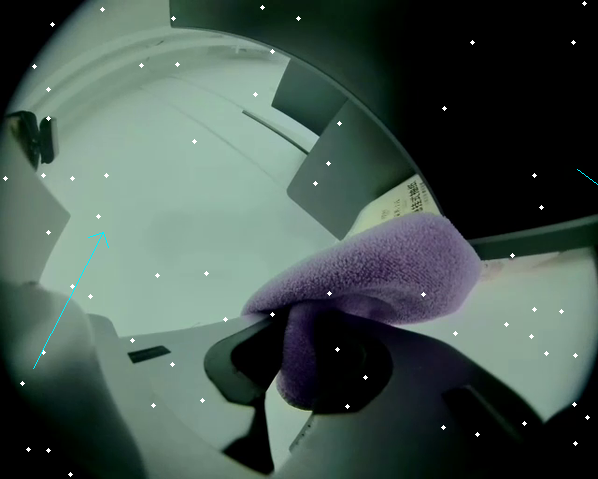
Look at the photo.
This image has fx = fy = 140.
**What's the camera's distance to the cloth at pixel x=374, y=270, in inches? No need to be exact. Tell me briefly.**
The camera sees the cloth at pixel x=374, y=270 at a depth of 3 in.

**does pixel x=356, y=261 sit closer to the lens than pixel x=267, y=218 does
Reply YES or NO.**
YES.

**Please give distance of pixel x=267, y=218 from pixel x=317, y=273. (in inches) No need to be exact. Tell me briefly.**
Straight-line distance, pixel x=267, y=218 to pixel x=317, y=273: 20 in.

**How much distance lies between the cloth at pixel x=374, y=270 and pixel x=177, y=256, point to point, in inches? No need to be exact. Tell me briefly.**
Straight-line distance, the cloth at pixel x=374, y=270 to pixel x=177, y=256: 22 in.

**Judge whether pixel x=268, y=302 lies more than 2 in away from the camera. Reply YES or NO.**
YES.

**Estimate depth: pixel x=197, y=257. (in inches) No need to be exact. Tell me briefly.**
In camera coordinates, pixel x=197, y=257 has a depth of 16 in.

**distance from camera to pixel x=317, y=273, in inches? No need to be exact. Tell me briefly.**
From the viewpoint of this photo, pixel x=317, y=273 is 3 in away.

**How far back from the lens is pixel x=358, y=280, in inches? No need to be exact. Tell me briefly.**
Pixel x=358, y=280 has a depth from the camera of 3 in.

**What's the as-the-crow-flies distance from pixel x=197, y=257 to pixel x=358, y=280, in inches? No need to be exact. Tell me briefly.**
Measured point to point, pixel x=197, y=257 and pixel x=358, y=280 are 20 in apart.

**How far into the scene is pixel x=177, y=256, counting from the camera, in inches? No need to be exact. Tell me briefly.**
The camera is separated from pixel x=177, y=256 by 15 in.

